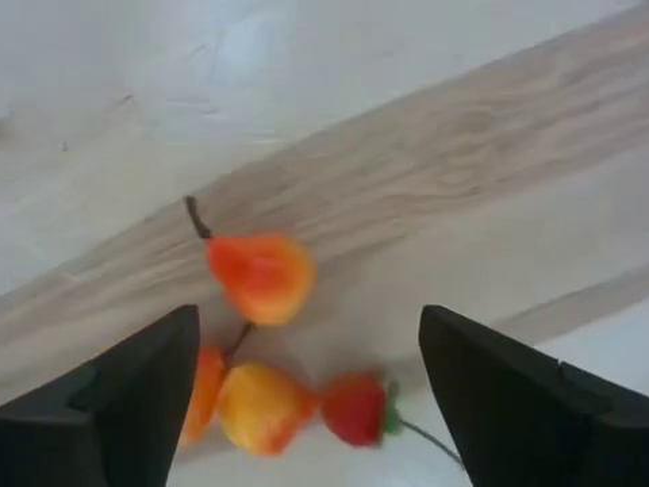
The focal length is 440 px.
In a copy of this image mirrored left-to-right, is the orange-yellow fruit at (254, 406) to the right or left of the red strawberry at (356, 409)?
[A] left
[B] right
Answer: B
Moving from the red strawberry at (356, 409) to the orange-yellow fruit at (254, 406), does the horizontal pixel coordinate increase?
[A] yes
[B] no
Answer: B
